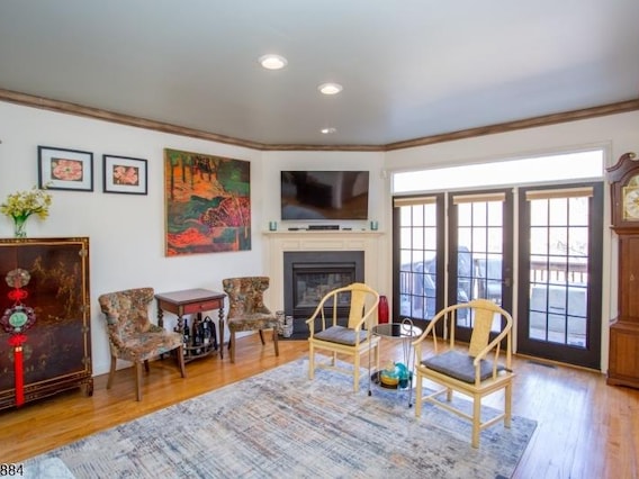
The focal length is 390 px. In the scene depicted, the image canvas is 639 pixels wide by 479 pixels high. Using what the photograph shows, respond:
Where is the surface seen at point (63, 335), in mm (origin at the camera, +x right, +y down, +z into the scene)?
(-2228, 838, 3416)

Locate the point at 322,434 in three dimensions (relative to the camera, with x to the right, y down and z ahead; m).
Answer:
(0.02, 1.44, 2.86)

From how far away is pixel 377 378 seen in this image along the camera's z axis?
369 centimetres

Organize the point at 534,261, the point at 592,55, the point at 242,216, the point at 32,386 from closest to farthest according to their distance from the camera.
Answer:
the point at 592,55, the point at 32,386, the point at 534,261, the point at 242,216

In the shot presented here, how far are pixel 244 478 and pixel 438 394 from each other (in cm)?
163

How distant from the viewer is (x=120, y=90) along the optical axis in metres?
3.40

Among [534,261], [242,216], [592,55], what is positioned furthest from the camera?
[242,216]

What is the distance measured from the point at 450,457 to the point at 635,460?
1185 mm

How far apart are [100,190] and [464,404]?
13.3ft

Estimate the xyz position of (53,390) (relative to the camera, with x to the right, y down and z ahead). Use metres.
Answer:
(-2.28, 1.29, 3.36)

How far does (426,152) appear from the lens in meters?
5.21

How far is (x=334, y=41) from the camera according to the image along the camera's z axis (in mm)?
2481

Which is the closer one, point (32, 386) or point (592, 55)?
point (592, 55)

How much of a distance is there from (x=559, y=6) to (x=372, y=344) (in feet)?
9.59

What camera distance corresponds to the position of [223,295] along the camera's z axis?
4.44 meters

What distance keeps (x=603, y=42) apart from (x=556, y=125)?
5.98ft

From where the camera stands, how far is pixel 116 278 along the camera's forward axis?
4.16 m

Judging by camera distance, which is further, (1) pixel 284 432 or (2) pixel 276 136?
(2) pixel 276 136

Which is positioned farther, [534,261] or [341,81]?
[534,261]

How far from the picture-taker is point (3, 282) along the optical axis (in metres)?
3.10

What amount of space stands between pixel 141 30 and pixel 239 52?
0.60m

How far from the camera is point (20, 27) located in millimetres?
2350

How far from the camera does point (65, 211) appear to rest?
3.80m
